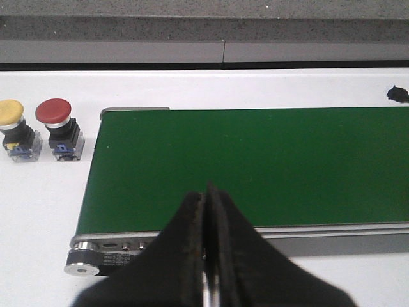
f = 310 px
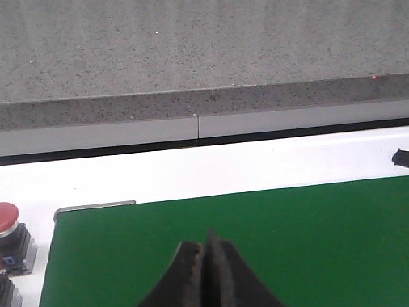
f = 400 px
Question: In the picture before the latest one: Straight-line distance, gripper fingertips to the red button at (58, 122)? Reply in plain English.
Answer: Roughly 0.287 m.

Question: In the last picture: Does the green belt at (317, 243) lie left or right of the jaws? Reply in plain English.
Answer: Confirmed: right.

